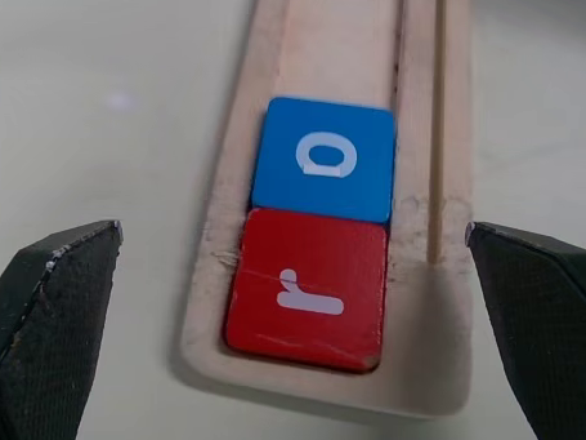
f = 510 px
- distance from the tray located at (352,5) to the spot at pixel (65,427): 13 cm.
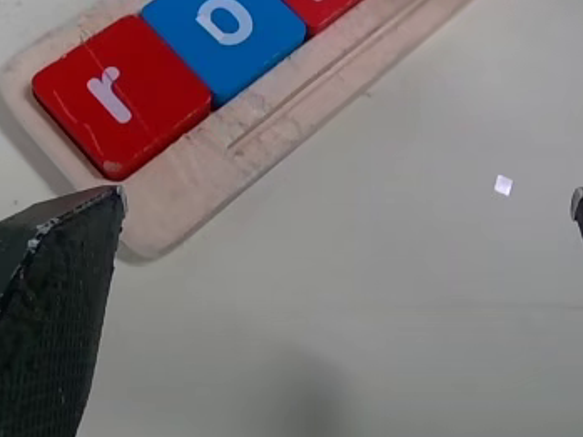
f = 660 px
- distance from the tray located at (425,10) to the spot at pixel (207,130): 7 cm.
